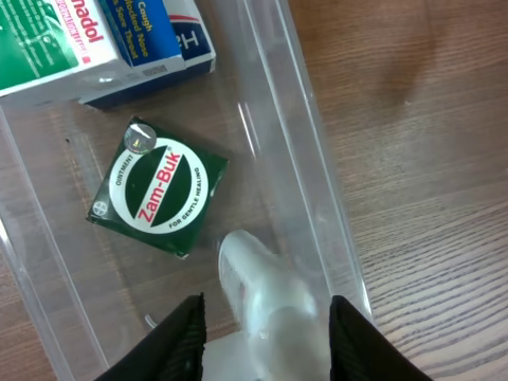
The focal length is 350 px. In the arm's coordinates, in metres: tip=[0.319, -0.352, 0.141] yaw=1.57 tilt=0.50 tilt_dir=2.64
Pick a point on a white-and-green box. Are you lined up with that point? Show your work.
White-and-green box: at (26, 37)
Spot straight below the gripper: (214, 234)
Offset right in the picture ≈ -0.076 m
Offset up in the picture ≈ 0.087 m
Picture right, in the arm's axes = (cos(yaw), sin(yaw)) = (cos(1.57), sin(1.57)) = (0.001, 1.000)
Picture up, in the arm's axes = (-sin(yaw), cos(yaw)) = (-1.000, 0.001)
Move = offset right × picture right + offset up × picture up = -0.076 × (0.001, 1.000) + 0.087 × (-1.000, 0.001) = (-0.087, -0.076) m
Target = tip + move = (0.319, -0.352) + (-0.087, -0.076) = (0.232, -0.428) m
Distance to move = √((-0.087)² + (-0.076)²) = 0.116 m
Lined up (within 0.02 m)? 0.116 ≥ 0.02, so no
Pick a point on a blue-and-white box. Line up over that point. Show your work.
Blue-and-white box: at (158, 43)
Spot straight below the gripper: (214, 234)
Offset right in the picture ≈ -0.033 m
Offset up in the picture ≈ 0.099 m
Picture right, in the arm's axes = (cos(yaw), sin(yaw)) = (cos(1.57), sin(1.57)) = (0.001, 1.000)
Picture up, in the arm's axes = (-sin(yaw), cos(yaw)) = (-1.000, 0.001)
Move = offset right × picture right + offset up × picture up = -0.033 × (0.001, 1.000) + 0.099 × (-1.000, 0.001) = (-0.099, -0.033) m
Target = tip + move = (0.319, -0.352) + (-0.099, -0.033) = (0.220, -0.385) m
Distance to move = √((-0.099)² + (-0.033)²) = 0.104 m
Lined up to begin with (within 0.02 m)? 0.104 ≥ 0.02, so no
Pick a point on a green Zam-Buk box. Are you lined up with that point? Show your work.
Green Zam-Buk box: at (158, 187)
Spot straight below the gripper: (214, 234)
Offset right in the picture ≈ -0.035 m
Offset up in the picture ≈ 0.033 m
Picture right, in the arm's axes = (cos(yaw), sin(yaw)) = (cos(1.57), sin(1.57)) = (0.001, 1.000)
Picture up, in the arm's axes = (-sin(yaw), cos(yaw)) = (-1.000, 0.001)
Move = offset right × picture right + offset up × picture up = -0.035 × (0.001, 1.000) + 0.033 × (-1.000, 0.001) = (-0.033, -0.035) m
Target = tip + move = (0.319, -0.352) + (-0.033, -0.035) = (0.286, -0.387) m
Distance to move = √((-0.033)² + (-0.035)²) = 0.048 m
Lined up (within 0.02 m)? 0.048 ≥ 0.02, so no
